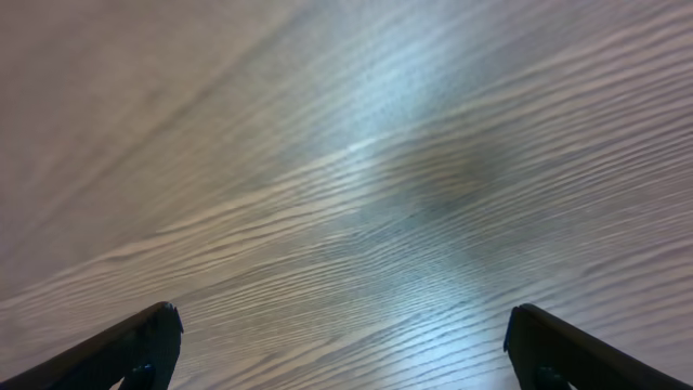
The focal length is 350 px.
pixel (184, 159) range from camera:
13 in.
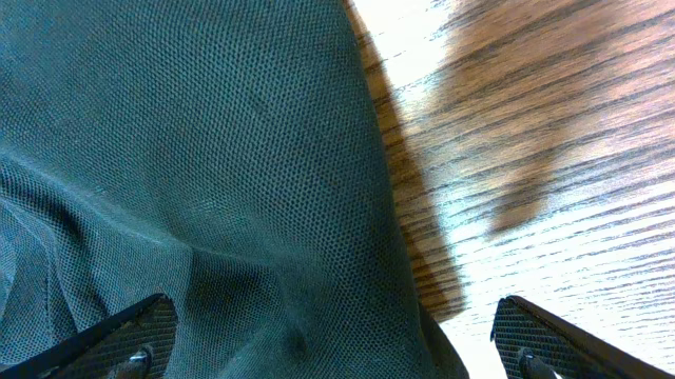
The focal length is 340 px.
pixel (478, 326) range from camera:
5 in.
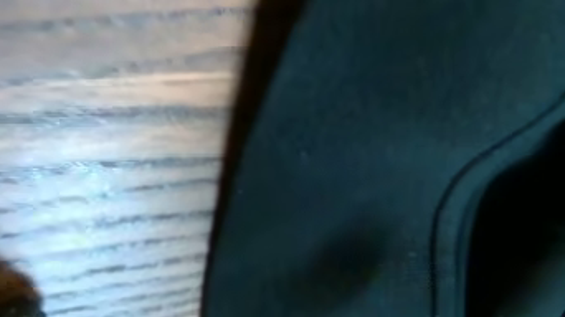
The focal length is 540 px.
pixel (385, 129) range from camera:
4 in.
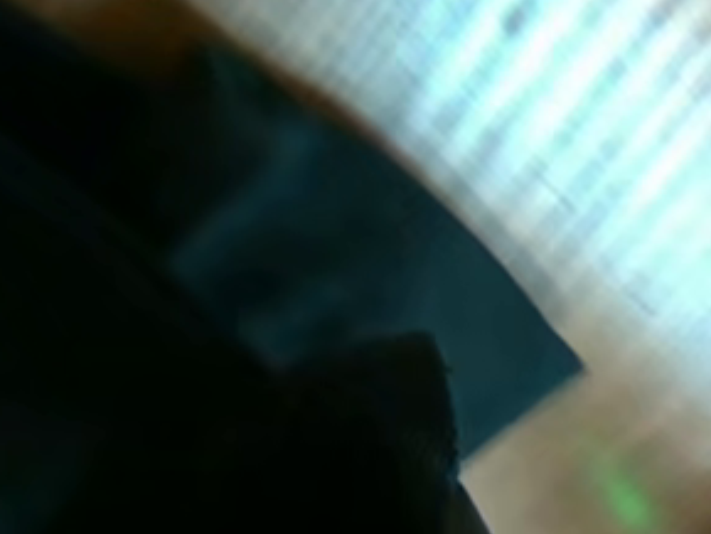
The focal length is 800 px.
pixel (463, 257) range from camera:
6 in.
